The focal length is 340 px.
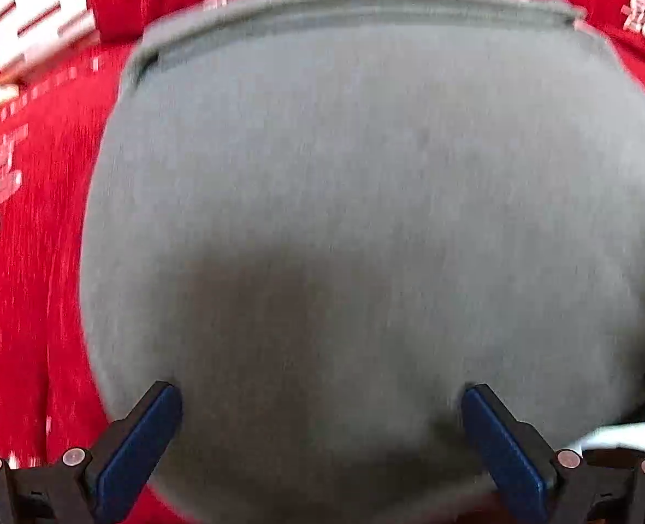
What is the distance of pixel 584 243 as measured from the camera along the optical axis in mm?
109

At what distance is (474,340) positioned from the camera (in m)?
0.099

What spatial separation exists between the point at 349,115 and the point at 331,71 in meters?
0.039

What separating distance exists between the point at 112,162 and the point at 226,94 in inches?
2.69

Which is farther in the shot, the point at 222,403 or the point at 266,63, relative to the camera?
the point at 266,63

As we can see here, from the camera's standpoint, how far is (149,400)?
8.7 centimetres

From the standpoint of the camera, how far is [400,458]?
0.294ft

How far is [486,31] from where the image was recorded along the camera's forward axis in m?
0.188

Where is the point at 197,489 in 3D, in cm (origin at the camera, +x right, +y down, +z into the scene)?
(-4.2, 7.6, 8.9)

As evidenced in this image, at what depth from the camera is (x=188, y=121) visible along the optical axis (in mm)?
148

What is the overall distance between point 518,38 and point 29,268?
367 mm

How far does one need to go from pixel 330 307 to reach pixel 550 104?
0.170 metres

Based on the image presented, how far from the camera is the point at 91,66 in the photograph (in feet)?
0.943

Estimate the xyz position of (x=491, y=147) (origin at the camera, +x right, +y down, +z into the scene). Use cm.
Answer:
(7.3, -5.1, 12.8)

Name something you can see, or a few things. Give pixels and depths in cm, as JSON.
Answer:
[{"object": "grey garment", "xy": [371, 221], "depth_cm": 11.5}]

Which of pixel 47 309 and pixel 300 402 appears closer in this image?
pixel 300 402

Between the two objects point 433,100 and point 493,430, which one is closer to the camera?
point 493,430

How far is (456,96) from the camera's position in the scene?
14.3 centimetres
